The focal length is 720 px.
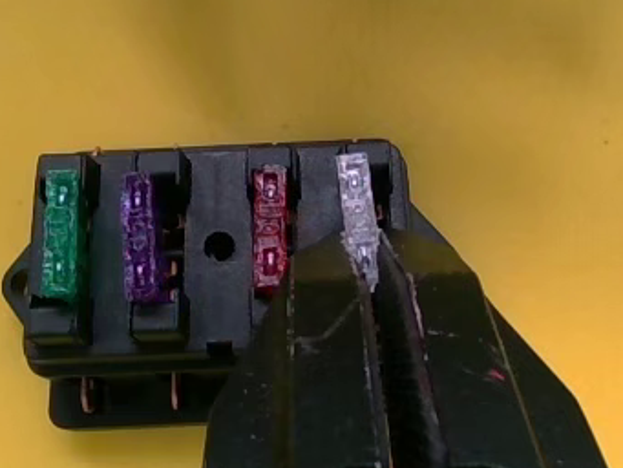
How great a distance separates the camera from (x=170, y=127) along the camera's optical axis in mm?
155

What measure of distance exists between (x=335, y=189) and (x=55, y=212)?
4.8 cm

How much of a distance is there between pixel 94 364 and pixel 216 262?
0.027m

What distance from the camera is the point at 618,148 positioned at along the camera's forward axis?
15.0cm

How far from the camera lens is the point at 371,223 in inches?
4.02

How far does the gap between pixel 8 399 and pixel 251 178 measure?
6.9 cm

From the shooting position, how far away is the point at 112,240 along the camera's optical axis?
12.7cm

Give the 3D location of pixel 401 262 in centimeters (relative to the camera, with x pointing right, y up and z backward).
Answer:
(1.0, -0.3, -8.3)

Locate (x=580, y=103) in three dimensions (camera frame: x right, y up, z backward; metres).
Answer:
(0.057, 0.028, -0.152)

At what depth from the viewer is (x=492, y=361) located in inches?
2.72

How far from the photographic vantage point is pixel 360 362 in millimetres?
69

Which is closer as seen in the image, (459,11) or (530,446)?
(530,446)

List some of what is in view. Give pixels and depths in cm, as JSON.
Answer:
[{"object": "purple fuse", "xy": [139, 240], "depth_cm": 12.2}, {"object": "pale greyish-tan blade fuse", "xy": [357, 194], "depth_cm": 10.8}, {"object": "green fuse", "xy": [59, 240], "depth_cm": 12.1}, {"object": "red fuse", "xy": [267, 207], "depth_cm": 12.4}]

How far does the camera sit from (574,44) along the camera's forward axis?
15.5 cm

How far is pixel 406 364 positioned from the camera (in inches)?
2.80

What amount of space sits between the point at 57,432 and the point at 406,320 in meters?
0.097

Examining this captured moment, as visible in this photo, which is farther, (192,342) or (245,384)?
(192,342)

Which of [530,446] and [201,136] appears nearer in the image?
[530,446]
